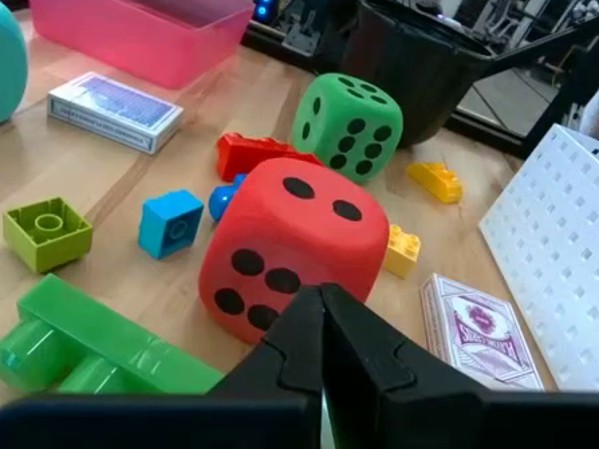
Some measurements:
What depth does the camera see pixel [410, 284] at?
around 337 millimeters
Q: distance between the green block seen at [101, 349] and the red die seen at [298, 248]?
around 91 millimeters
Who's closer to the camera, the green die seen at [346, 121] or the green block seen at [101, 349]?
the green block
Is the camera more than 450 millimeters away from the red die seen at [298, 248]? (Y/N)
N
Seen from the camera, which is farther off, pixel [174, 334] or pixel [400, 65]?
pixel [400, 65]
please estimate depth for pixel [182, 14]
around 645 millimeters
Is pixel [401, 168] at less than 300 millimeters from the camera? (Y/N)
N
